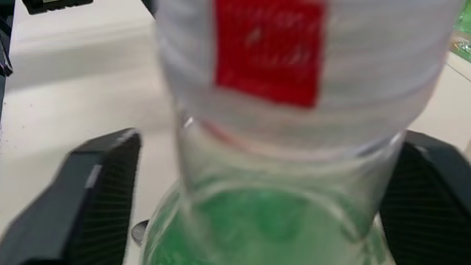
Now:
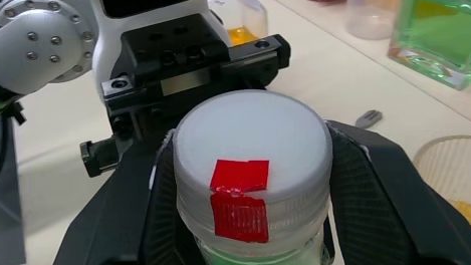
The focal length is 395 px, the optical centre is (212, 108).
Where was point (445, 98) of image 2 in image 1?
out of view
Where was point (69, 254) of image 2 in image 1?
on the gripper
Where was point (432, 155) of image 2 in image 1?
out of view
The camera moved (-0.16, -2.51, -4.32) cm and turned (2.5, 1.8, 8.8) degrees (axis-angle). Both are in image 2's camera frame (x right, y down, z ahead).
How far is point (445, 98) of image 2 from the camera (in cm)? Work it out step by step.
Same point in image 1: out of view, so can't triangulate
Depth by eye ≈ 39.0 cm
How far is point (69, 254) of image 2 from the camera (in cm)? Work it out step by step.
Same point in image 1: it moves with the camera, so can't triangulate
Depth by eye ≈ 6.1 cm
